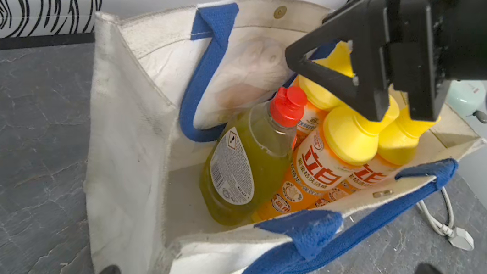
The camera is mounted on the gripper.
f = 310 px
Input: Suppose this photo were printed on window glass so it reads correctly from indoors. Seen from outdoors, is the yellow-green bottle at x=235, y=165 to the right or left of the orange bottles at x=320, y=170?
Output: Right
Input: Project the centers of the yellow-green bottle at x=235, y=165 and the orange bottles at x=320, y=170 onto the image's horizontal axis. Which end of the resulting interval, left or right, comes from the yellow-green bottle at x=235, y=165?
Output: Left
